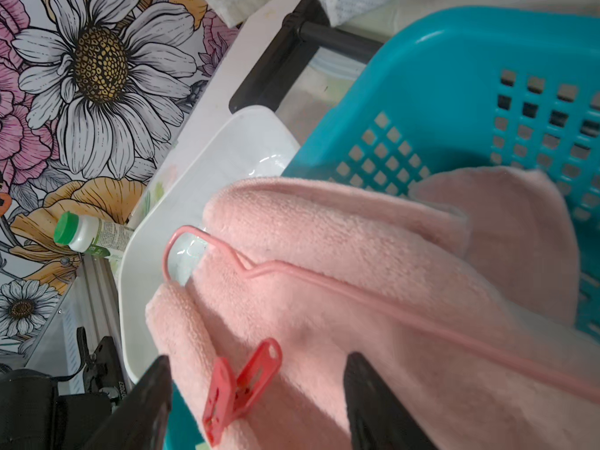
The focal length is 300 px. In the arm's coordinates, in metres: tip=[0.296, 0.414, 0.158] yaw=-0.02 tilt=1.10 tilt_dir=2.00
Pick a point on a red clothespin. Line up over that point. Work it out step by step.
Red clothespin: at (239, 387)
Going straight down, the gripper lands at: (335, 365)
Error right in the image ≈ -0.039 m
Error up in the image ≈ -0.009 m
Image right, in the arm's axes = (cos(yaw), sin(yaw)) = (cos(-0.02), sin(-0.02)) = (1.000, -0.020)
Image up, in the arm's axes = (-sin(yaw), cos(yaw)) = (0.020, 1.000)
Move = error right × image right + error up × image up = -0.039 × (1.000, -0.020) + (-0.009) × (0.020, 1.000) = (-0.039, -0.008) m
Target = tip + move = (0.296, 0.414) + (-0.039, -0.008) = (0.257, 0.406) m
Distance to move = √((-0.039)² + (-0.008)²) = 0.040 m
Lined up before the move (within 0.02 m)? 0.040 ≥ 0.02, so no
